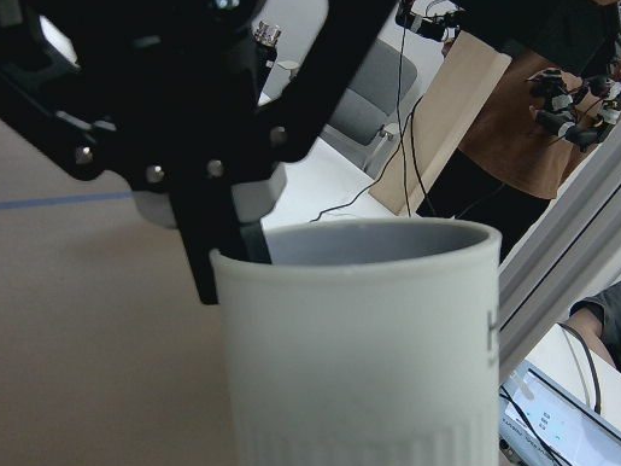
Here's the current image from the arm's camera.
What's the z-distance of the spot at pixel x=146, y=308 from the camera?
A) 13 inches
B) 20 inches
B
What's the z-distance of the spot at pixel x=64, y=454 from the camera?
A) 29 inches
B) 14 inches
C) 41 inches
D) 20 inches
B
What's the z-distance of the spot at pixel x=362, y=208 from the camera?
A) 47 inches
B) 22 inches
A
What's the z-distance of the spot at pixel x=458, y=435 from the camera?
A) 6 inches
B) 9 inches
A
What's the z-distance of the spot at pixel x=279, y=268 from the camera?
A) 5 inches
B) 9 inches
A
